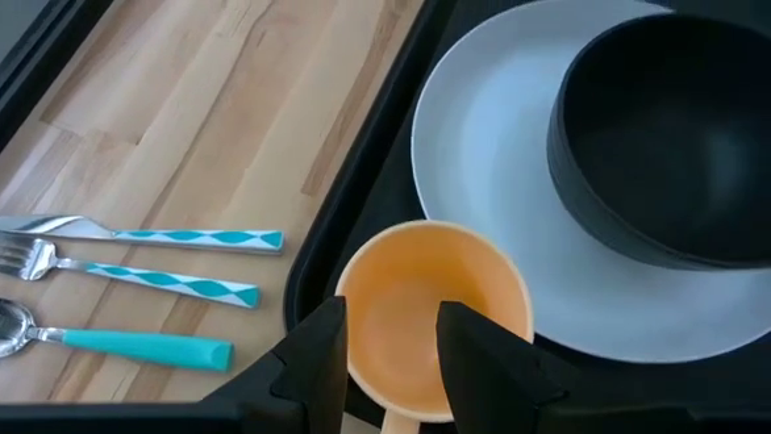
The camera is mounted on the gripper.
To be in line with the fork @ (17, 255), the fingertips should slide twenty-four centimetres left.
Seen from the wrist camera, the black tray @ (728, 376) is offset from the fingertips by twenty-two centimetres right.
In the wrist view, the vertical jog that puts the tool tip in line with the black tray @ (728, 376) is eleven centimetres down.
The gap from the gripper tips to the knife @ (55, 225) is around twenty-nine centimetres.
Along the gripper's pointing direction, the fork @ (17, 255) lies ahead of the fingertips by seventeen centimetres.
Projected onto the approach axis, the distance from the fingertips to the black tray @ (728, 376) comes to twelve centimetres.
